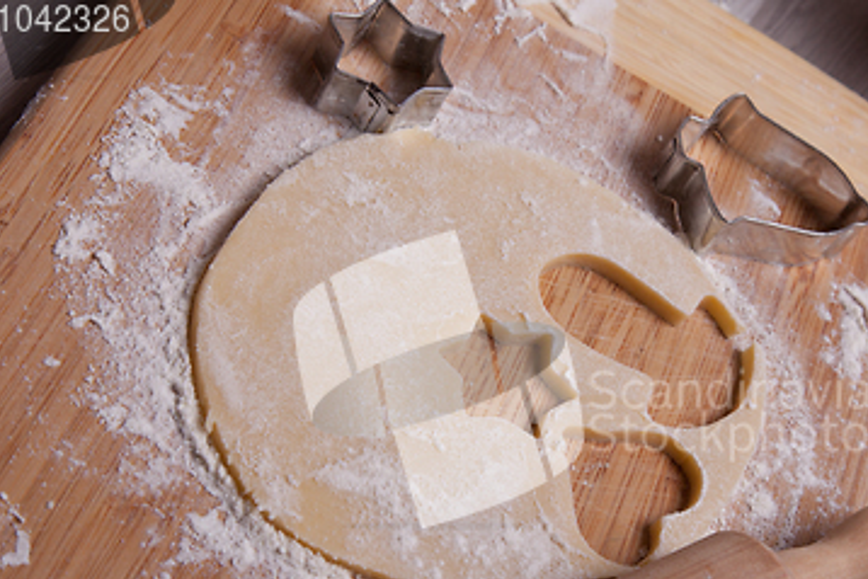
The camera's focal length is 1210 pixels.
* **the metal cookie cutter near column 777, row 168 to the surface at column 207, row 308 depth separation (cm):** 8.2
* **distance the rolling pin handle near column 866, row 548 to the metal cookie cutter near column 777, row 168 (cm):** 14.3
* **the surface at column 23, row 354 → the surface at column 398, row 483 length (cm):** 11.0
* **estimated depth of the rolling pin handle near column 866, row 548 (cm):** 36.9
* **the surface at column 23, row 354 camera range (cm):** 33.9
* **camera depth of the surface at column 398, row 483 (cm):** 35.3
